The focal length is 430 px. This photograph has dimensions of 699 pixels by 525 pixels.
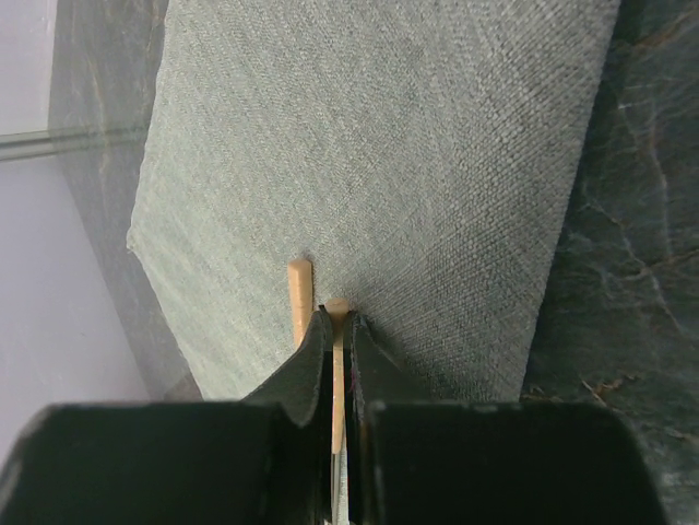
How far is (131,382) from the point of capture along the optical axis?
68.3 centimetres

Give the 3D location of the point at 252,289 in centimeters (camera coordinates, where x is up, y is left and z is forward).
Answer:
(-1.3, 4.7, 21.1)

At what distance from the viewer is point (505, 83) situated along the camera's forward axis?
82 mm

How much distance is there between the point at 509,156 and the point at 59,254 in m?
0.721

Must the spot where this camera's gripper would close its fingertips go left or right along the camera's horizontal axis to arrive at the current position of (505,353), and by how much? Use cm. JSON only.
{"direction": "right", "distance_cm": 4.1}

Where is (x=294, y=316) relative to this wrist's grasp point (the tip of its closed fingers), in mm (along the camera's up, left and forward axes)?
(0, 19, 21)

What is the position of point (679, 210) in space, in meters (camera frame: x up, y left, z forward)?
(0.009, -0.056, 0.071)

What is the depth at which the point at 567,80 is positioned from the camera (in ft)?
0.245

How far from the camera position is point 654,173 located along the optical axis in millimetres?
72

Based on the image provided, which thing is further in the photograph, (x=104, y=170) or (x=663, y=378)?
(x=104, y=170)

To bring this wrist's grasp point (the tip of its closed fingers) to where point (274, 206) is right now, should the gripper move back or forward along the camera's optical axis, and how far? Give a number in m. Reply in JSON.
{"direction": "forward", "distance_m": 0.021}

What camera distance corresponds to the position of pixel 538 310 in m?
0.095

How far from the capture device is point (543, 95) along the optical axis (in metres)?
0.078

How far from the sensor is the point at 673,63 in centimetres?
6.6

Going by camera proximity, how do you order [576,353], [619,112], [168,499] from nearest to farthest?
[168,499], [619,112], [576,353]

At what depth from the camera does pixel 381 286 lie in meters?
0.133

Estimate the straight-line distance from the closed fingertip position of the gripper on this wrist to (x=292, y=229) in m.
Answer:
0.042

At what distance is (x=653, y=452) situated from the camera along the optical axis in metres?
0.087

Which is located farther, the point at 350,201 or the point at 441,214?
the point at 350,201

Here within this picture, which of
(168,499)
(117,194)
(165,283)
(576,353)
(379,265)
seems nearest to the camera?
(168,499)

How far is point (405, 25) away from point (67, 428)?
10.0 cm

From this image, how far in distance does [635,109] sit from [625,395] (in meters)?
0.056

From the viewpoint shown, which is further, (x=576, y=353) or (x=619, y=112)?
(x=576, y=353)

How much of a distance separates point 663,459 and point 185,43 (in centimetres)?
21.6

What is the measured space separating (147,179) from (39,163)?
483 mm

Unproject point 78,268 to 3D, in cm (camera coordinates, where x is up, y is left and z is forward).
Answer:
(-0.8, 41.2, 64.7)

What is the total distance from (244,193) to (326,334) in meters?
0.092
